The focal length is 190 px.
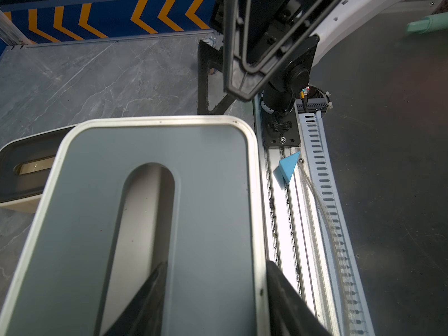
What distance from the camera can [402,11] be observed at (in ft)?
1.619

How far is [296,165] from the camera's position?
0.360 meters

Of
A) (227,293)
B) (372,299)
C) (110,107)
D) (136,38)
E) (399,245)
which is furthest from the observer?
(136,38)

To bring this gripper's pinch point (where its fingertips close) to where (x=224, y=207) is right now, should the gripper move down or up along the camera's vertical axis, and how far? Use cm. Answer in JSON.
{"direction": "up", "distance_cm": 3.0}

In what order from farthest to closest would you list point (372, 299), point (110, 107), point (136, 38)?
point (136, 38)
point (110, 107)
point (372, 299)

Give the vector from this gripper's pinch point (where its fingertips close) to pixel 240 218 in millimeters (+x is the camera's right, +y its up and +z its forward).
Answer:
(11, 24, 2)

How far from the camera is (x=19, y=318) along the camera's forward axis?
3.39 inches

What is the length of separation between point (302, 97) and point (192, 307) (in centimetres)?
42.7

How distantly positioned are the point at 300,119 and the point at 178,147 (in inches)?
13.67

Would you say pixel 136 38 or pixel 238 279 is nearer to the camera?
pixel 238 279

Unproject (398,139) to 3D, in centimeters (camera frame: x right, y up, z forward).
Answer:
(33.2, 5.1, 36.9)

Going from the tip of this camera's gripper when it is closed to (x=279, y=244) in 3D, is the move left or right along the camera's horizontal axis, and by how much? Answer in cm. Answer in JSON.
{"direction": "right", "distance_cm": 9.3}

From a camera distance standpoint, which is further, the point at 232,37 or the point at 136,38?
the point at 136,38

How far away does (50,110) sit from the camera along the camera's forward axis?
17.23 inches

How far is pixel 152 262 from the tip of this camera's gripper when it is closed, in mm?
35

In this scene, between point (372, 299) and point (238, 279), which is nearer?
point (238, 279)

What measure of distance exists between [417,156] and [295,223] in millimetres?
256

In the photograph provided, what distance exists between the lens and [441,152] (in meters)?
0.356

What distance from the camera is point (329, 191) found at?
340mm

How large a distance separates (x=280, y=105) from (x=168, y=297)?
344mm

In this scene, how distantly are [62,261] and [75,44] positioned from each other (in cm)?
66.3

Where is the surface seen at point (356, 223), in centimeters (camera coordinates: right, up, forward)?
(21.8, -8.5, 32.0)

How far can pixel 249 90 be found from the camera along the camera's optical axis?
0.098 m

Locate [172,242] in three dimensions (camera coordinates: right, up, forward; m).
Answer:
(-0.026, -0.035, 0.095)

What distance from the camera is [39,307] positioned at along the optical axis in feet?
0.288

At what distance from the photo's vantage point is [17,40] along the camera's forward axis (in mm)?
565

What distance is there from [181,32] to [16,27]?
517 millimetres
